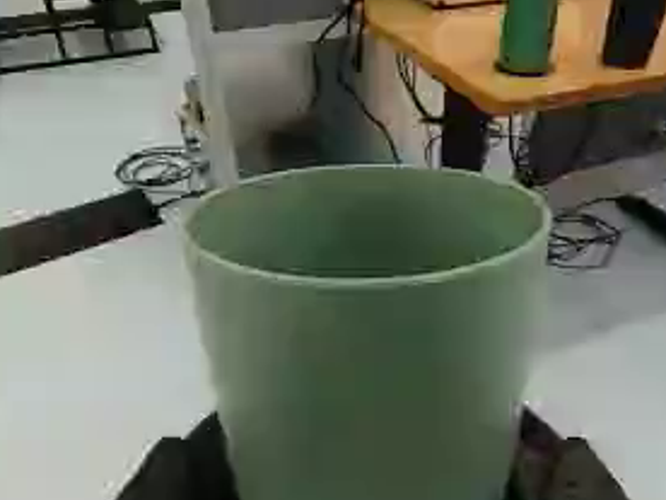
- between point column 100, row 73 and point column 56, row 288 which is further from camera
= point column 100, row 73
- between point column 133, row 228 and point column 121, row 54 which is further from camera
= point column 121, row 54
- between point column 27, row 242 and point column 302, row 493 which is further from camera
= point column 27, row 242
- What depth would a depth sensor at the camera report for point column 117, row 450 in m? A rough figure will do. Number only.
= 1.1
